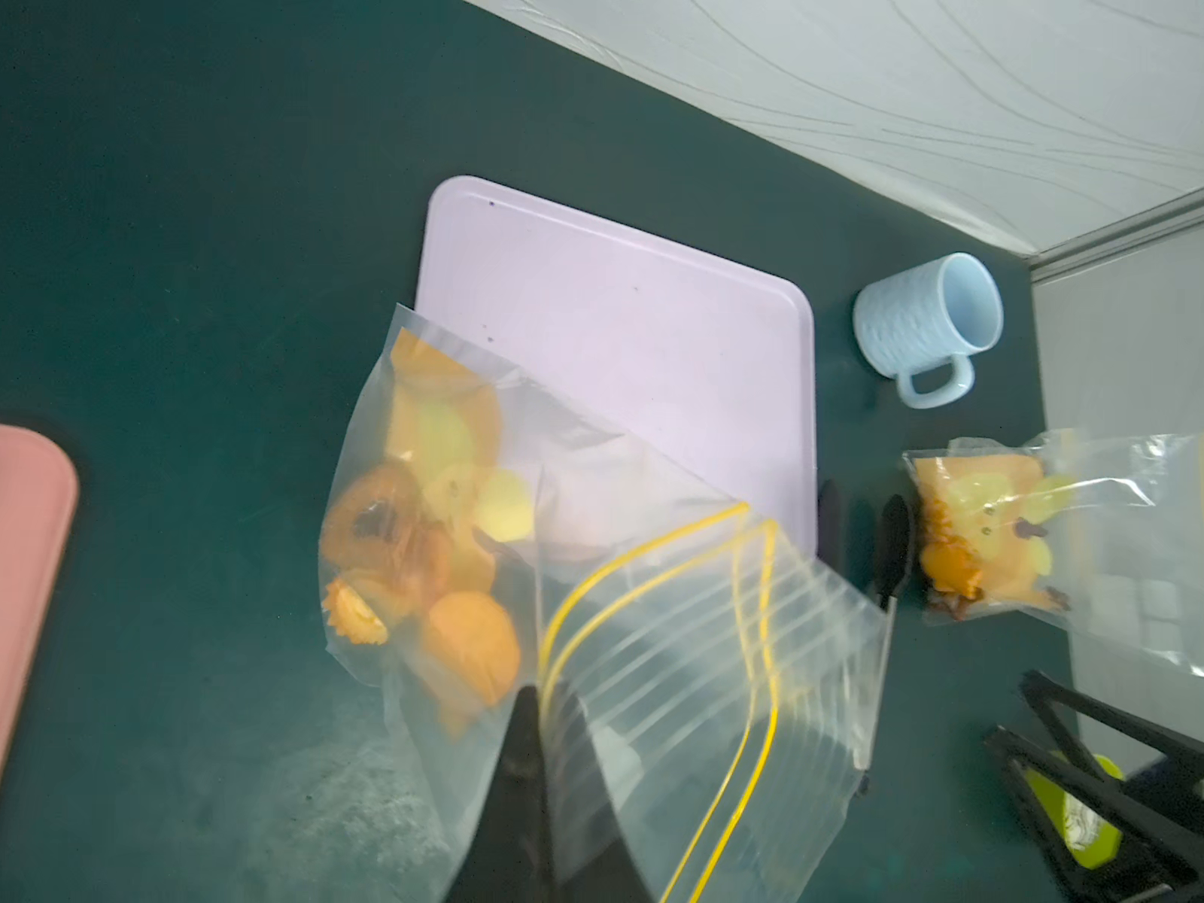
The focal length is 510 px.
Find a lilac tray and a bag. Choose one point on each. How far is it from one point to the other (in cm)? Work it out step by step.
Lilac tray: at (647, 327), depth ≈ 44.6 cm
Bag: at (1114, 537), depth ≈ 43.6 cm
Offset in the image plane ≈ 43.5 cm
Depth offset = 44.6 − 43.6 = 1.0 cm
Straight-line distance = √(offset in the image plane² + depth offset²) = √(43.5² + 1.0²) = 43.5 cm
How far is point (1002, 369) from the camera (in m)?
0.62
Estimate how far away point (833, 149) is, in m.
0.56
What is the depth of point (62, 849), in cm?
26.8
